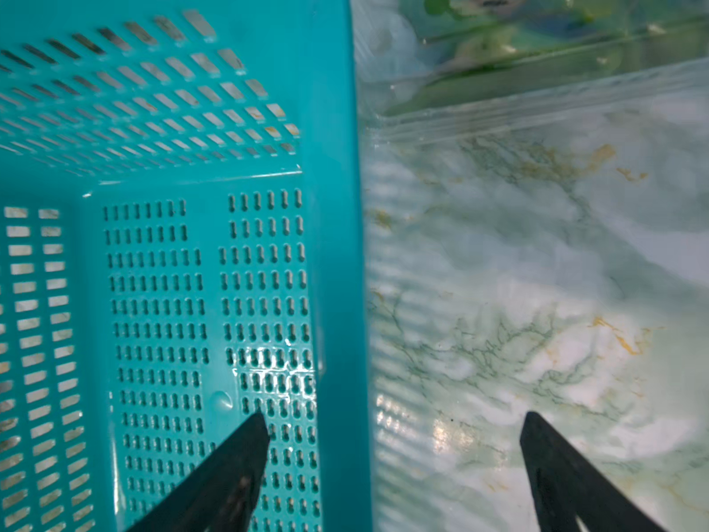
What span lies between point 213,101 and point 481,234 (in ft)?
0.458

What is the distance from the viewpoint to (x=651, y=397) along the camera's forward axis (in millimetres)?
135

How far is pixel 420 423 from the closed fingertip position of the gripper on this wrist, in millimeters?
87

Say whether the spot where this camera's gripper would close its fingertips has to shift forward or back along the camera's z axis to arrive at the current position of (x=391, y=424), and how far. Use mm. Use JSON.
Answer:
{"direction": "forward", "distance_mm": 79}

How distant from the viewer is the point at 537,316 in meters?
0.148

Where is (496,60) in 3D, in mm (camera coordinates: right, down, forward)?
(74, -100, 146)

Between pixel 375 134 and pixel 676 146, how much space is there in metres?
0.148

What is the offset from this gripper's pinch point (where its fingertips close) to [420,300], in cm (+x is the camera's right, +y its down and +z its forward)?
(2.8, -3.1, 7.0)

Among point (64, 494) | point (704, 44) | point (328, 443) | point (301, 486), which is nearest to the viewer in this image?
point (328, 443)

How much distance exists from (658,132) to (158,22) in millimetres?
211

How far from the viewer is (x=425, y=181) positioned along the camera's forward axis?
0.524 ft

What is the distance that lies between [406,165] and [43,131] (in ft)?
0.595

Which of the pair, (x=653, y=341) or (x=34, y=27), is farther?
(x=653, y=341)

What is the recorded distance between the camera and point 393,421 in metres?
0.174

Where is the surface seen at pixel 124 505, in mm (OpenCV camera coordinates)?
(-162, 159, 233)

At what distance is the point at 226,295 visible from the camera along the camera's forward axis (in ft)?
0.651

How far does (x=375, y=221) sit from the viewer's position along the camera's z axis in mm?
169

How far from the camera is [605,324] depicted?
139 millimetres

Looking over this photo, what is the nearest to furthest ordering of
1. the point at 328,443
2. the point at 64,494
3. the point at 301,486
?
the point at 328,443
the point at 301,486
the point at 64,494

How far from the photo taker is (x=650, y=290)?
0.436 ft

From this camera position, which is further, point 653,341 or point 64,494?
point 64,494

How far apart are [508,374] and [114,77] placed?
215 mm

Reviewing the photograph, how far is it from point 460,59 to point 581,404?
0.181 m

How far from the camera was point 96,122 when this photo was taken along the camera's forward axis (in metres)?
0.153

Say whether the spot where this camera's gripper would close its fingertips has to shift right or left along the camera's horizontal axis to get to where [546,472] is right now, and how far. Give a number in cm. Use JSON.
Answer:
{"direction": "right", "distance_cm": 3.9}

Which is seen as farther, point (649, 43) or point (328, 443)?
point (649, 43)

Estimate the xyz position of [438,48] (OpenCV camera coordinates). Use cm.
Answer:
(4.5, -10.8, 15.3)
